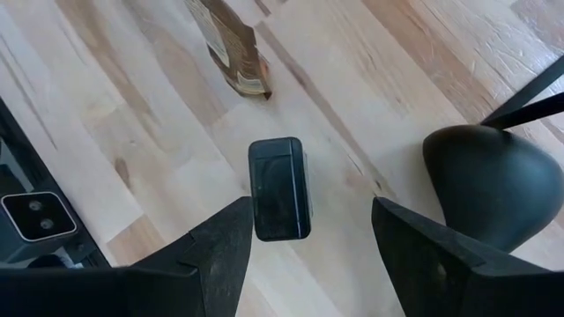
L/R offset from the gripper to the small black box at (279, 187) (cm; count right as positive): -1.5
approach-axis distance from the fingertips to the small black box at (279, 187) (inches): 1.9
